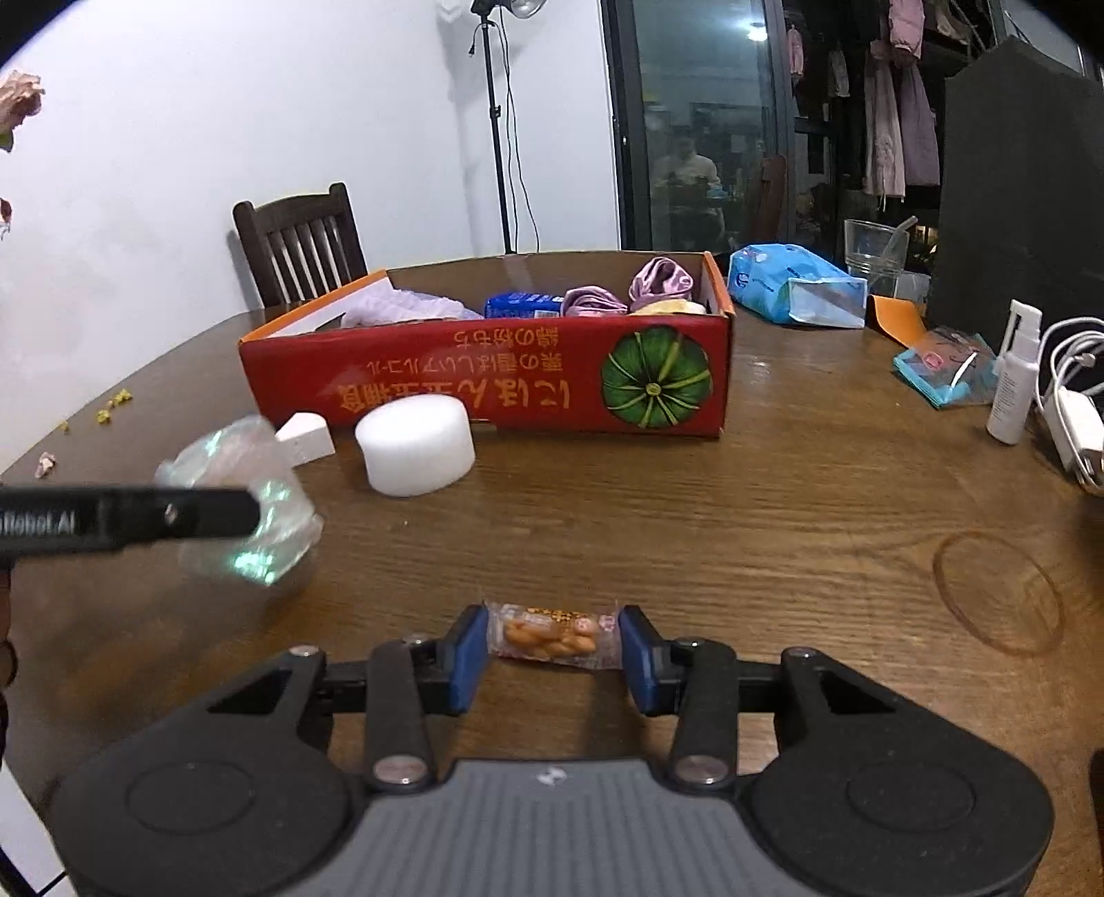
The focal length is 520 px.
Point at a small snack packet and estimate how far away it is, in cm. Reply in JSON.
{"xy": [523, 633], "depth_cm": 15.4}
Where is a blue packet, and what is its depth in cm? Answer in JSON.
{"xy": [780, 281], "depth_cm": 42.9}
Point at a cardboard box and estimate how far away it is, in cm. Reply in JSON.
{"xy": [542, 372], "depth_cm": 26.8}
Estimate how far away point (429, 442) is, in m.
0.242
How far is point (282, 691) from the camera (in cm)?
7.8
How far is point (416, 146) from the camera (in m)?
1.371
